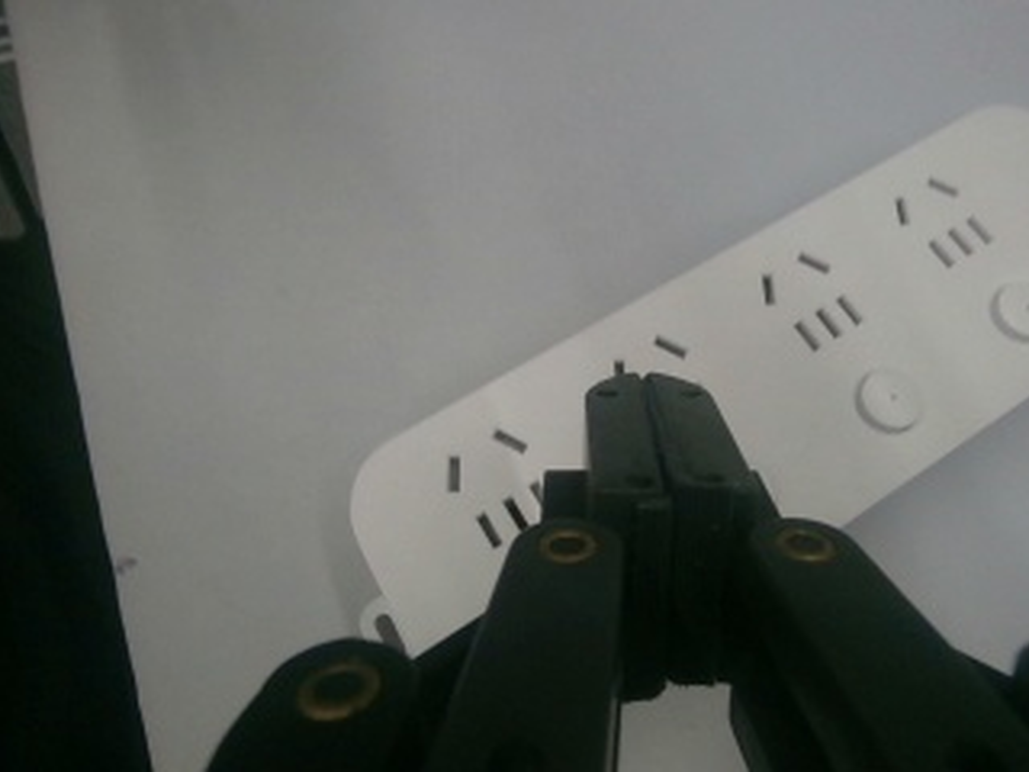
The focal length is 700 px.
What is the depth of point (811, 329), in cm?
16.2
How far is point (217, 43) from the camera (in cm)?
22.4
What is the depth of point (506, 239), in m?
0.20
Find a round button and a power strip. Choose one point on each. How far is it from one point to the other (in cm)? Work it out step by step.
Round button: at (889, 397), depth ≈ 15.6 cm
Power strip: at (876, 326), depth ≈ 16.3 cm
Gap across the image ≈ 1.6 cm
Depth gap = 16.3 - 15.6 = 0.7 cm
Distance = √(gap across the image² + depth gap²) = √(1.6² + 0.7²) = 1.7 cm
